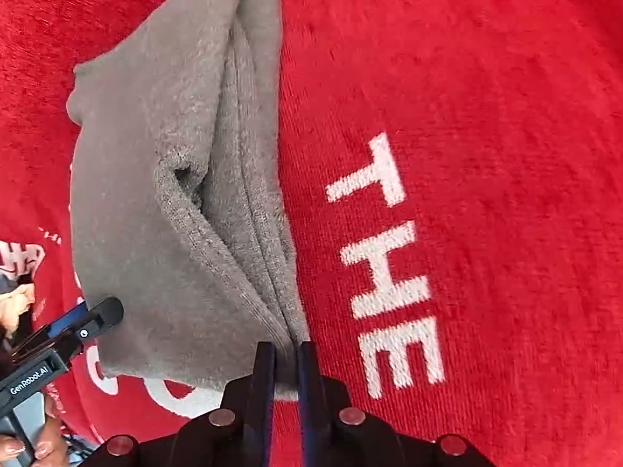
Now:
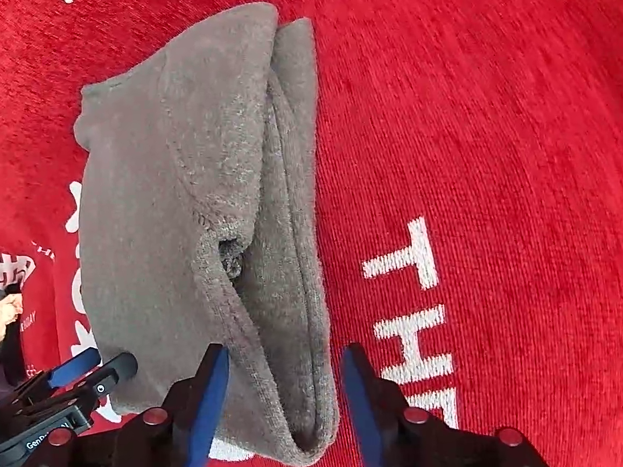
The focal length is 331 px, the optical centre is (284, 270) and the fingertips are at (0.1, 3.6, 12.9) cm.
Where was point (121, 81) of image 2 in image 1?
[108, 56]
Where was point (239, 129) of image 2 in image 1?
[197, 68]
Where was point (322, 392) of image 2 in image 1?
[292, 317]
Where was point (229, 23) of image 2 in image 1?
out of view
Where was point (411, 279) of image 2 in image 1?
[375, 197]
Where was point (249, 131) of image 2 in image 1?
[205, 69]
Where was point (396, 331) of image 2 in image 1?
[364, 255]
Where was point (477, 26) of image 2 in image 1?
out of view
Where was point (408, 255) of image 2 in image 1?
[372, 173]
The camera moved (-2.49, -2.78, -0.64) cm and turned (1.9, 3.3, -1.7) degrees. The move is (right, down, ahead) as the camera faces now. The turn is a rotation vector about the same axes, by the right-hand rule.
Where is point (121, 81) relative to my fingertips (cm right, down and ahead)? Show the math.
Match in image 1: (108, 56)
Lens distortion: too large to triangulate
Depth ≈ 21.9 cm
Right of the camera ≈ -13.6 cm
Down from the camera ≈ -15.8 cm
Offset = (right, down, depth) - fingertips = (-13.6, -15.8, 21.9) - (0.1, 3.6, 12.9) = (-13.7, -19.4, 9.0) cm
Between the fingers? no
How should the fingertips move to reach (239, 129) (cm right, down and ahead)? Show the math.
Match in image 1: (197, 68)
Lens distortion: too large to triangulate
Depth ≈ 14.0 cm
Right of the camera ≈ -2.1 cm
Down from the camera ≈ -6.4 cm
Offset = (right, down, depth) - fingertips = (-2.1, -6.4, 14.0) - (0.1, 3.6, 12.9) = (-2.2, -10.0, 1.1) cm
Between the fingers? no
